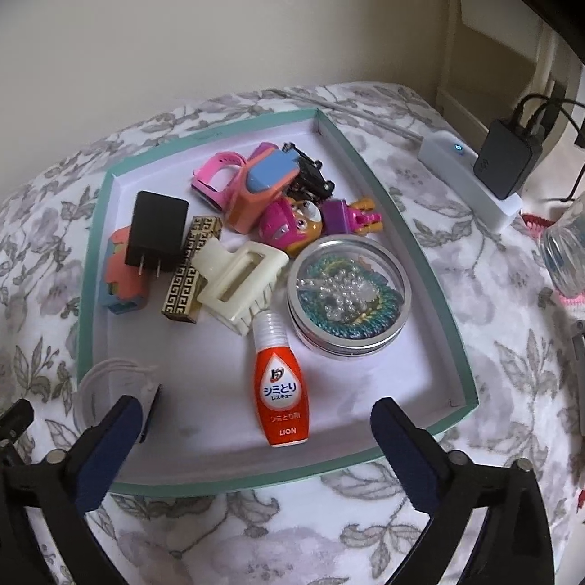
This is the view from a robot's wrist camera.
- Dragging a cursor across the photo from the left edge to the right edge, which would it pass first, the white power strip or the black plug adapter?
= the black plug adapter
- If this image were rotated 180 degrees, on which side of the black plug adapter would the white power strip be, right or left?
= left
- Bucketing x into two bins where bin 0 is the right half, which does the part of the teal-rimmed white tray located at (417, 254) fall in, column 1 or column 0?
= column 0
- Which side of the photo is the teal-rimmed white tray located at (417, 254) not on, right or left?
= left
